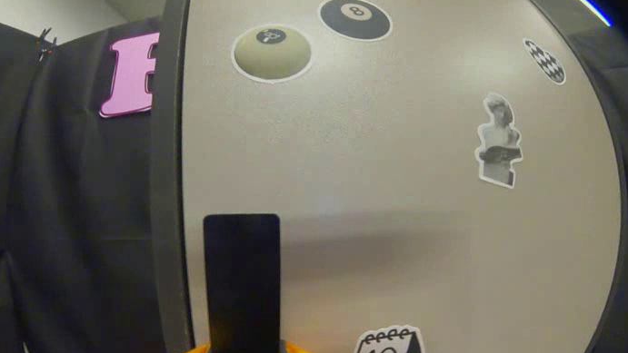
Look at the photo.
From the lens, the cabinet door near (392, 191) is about 141 millimeters away.
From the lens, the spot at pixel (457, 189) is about 144 millimeters away.
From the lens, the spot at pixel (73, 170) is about 424 millimeters away.
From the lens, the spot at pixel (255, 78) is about 147 millimeters away.
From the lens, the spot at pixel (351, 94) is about 148 millimeters away.
